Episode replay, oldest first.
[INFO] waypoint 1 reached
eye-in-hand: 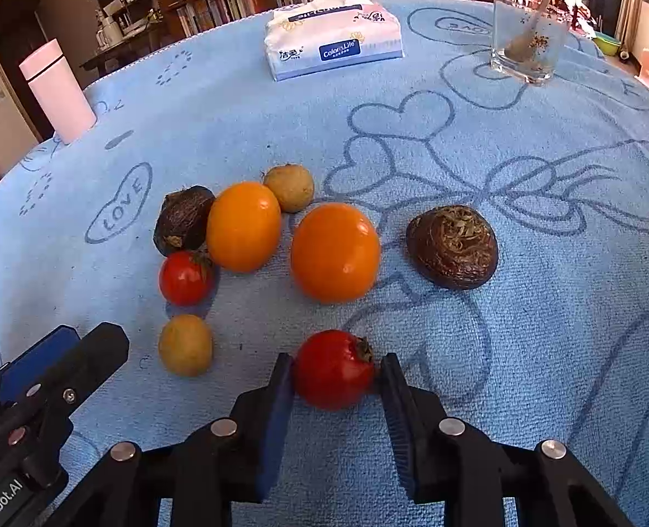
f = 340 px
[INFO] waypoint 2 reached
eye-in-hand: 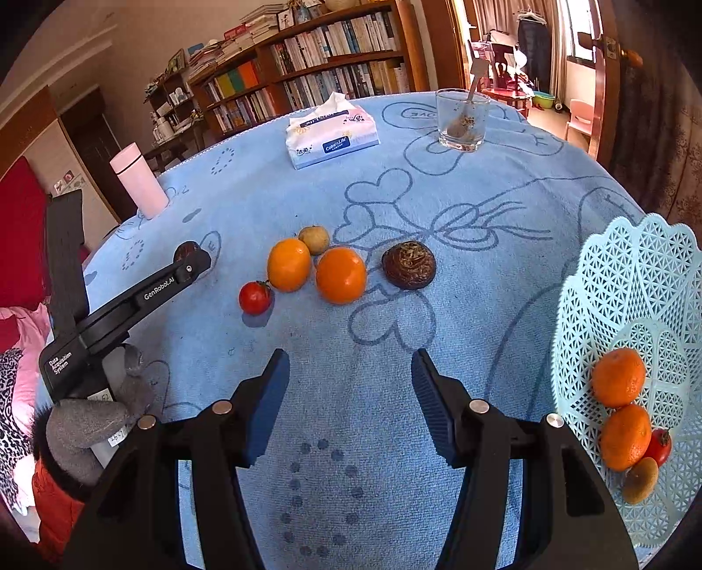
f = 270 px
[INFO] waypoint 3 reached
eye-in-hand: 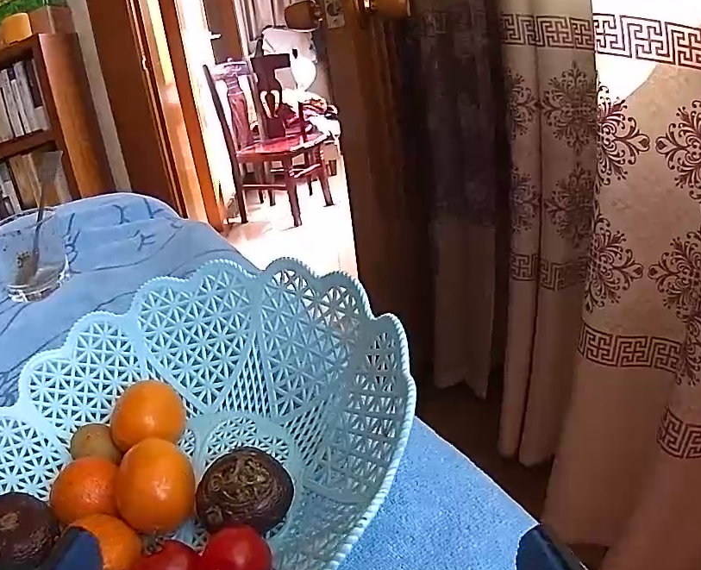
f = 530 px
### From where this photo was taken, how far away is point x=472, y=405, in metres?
1.232

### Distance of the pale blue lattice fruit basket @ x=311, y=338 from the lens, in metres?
0.245

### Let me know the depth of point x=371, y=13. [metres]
0.717

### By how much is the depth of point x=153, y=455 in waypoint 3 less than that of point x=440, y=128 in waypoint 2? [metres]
0.104

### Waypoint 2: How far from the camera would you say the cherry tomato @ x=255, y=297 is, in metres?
0.202

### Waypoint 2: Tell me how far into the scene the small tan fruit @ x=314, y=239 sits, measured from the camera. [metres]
0.224

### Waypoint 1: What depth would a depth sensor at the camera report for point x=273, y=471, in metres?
0.074

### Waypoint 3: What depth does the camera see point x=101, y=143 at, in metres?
1.366

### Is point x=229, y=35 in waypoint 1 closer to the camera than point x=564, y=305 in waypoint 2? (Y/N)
N

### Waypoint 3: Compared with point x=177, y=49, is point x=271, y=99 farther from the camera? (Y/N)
Y

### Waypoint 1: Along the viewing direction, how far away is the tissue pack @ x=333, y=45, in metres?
0.260

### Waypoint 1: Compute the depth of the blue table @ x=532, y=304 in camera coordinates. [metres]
0.123

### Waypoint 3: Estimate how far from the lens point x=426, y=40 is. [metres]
0.969

